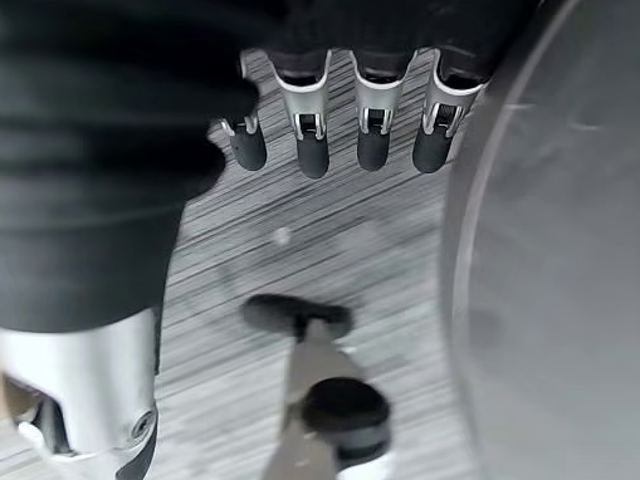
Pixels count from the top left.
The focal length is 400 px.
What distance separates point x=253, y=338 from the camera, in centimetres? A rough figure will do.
~65cm
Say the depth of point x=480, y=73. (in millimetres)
~122mm
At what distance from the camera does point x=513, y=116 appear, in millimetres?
~129mm
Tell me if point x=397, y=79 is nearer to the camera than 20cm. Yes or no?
Yes
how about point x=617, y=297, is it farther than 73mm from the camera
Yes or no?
Yes
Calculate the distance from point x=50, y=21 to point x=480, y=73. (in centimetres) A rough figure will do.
~11cm
